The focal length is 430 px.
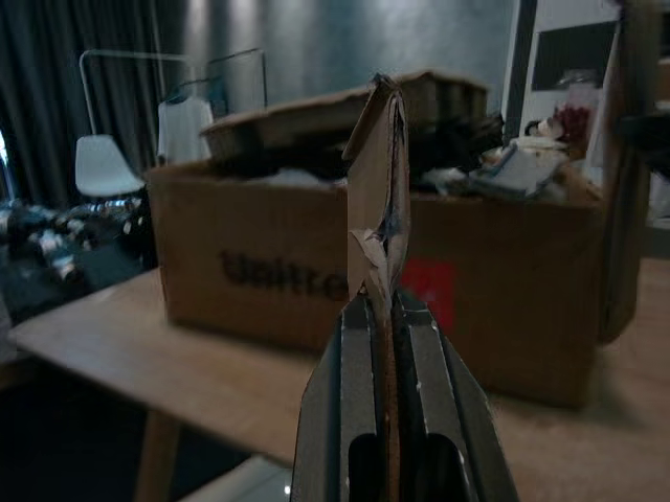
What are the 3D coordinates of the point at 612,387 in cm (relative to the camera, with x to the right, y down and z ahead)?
(24.5, 12.4, 38.1)

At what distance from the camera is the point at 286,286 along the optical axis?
16.22 inches

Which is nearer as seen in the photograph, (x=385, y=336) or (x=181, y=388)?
(x=385, y=336)

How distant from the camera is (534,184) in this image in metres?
0.324

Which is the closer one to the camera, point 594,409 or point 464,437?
point 464,437

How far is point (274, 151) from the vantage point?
513mm

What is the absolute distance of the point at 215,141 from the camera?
1.798 ft

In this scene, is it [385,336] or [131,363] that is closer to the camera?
[385,336]

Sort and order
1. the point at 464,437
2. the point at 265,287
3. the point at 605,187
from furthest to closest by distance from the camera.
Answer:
the point at 265,287
the point at 605,187
the point at 464,437

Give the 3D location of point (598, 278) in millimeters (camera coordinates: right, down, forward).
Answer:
(192, 22, 315)

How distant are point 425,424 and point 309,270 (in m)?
0.335

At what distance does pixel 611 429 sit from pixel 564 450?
50 mm

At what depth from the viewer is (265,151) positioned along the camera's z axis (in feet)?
1.698

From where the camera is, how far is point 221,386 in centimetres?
40.6

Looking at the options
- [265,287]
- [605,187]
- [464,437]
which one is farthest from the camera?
[265,287]

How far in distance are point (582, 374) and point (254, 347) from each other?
12.23 inches

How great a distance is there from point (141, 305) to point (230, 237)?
0.694 feet

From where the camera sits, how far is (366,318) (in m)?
0.084

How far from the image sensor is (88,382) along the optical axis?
41.3 cm

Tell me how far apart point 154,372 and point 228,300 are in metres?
0.100

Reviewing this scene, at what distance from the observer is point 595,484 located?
29.0 centimetres

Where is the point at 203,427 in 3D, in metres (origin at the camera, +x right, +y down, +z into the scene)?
(-0.112, 0.147, 0.352)

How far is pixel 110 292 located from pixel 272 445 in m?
0.365
